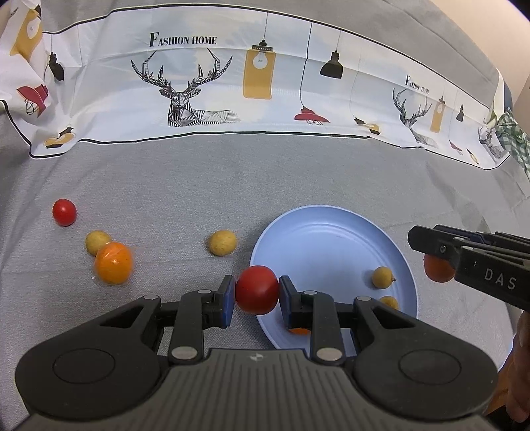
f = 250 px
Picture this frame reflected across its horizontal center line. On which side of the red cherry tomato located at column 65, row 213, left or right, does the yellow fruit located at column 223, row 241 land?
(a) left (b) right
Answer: (b)
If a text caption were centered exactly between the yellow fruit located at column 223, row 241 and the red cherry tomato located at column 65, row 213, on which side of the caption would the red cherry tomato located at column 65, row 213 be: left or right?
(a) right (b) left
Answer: (b)
